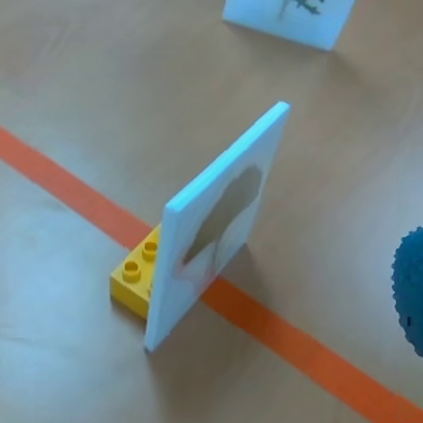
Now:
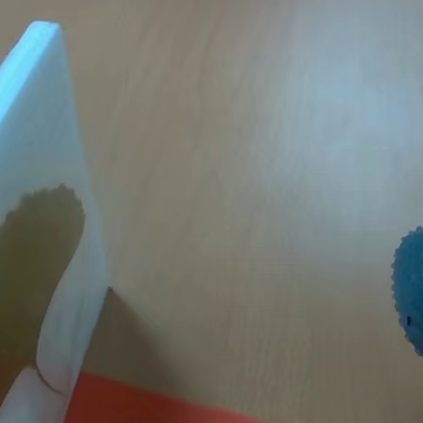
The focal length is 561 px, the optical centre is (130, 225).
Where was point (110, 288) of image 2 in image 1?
[245, 244]
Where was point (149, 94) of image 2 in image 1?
[299, 154]
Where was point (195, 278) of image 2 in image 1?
[292, 255]
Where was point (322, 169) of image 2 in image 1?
[386, 229]
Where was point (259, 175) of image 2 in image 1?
[347, 218]
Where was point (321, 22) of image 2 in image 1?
[420, 149]
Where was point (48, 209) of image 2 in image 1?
[256, 175]
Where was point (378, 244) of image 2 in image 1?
hidden
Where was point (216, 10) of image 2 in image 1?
[356, 120]
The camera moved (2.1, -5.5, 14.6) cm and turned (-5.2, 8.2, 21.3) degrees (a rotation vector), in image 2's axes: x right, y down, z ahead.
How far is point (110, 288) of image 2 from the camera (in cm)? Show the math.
Same point in image 1: (245, 244)
Lens distortion: small
Without the rotation = (245, 244) rotated by (5.2, -8.2, -21.3) degrees = (155, 166)
Shift in y = 166 - 288 = -122 px
Pixels from centre = 166 - 225 = -59 px
Depth = (focal length * move down - pixels from centre * move ahead) / shift = (561 * (-5.5) - (-59) * 14.6) / (-122) = (-3085.5 - (-861.4)) / (-122) = -2224.1 / (-122) = 18.2 cm
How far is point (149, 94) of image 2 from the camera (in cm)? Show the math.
Same point in image 1: (299, 154)
Lens distortion: small
Without the rotation = (299, 154) rotated by (5.2, -8.2, -21.3) degrees = (173, 63)
Shift in y = 63 - 94 = -31 px
Pixels from centre = 63 - 225 = -162 px
Depth = (focal length * move down - pixels from centre * move ahead) / shift = (561 * (-5.5) - (-162) * 14.6) / (-31) = (-3085.5 - (-2365.2)) / (-31) = -720.3 / (-31) = 23.2 cm
